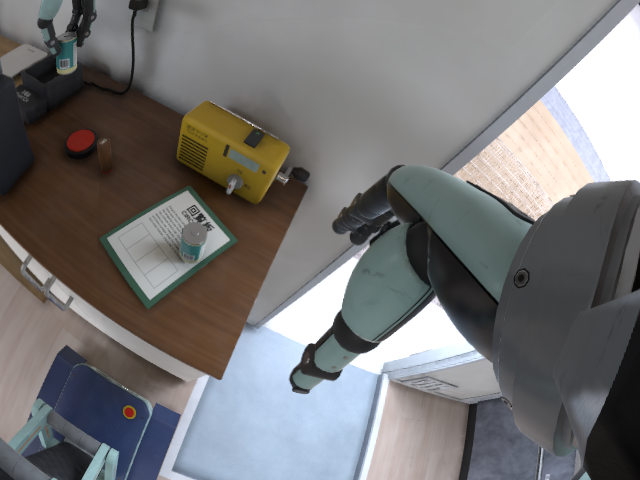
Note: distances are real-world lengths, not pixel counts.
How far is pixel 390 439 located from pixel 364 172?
1.43 metres

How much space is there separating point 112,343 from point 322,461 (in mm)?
1095

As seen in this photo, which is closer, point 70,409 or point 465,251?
point 465,251

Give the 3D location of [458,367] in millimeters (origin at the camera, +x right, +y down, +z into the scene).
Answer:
(628, 578, 1093)

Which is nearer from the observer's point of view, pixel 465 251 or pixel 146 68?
pixel 465 251

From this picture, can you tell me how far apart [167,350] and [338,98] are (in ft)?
1.42

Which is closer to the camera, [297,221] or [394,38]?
[394,38]

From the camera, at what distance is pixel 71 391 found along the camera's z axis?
58.6cm

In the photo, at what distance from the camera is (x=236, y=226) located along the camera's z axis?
0.43 meters

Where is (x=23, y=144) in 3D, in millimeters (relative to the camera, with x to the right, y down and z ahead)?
(-449, -145, 242)

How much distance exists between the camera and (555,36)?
0.22 m

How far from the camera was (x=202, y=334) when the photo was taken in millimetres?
330

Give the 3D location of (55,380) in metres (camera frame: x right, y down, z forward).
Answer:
(-0.938, 0.498, 0.602)

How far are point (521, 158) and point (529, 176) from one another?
0.27 m

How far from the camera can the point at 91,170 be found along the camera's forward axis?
0.34 metres

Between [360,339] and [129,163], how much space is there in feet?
1.52

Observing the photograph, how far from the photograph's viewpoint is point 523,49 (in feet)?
0.84

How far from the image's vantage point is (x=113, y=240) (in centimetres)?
31.8

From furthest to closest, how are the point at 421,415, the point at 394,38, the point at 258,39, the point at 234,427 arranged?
the point at 421,415
the point at 234,427
the point at 258,39
the point at 394,38

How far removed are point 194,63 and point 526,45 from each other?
53.3cm

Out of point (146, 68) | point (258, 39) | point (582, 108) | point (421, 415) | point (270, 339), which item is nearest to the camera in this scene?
point (258, 39)

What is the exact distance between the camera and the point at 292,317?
1418 mm

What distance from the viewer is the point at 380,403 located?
1.32 meters
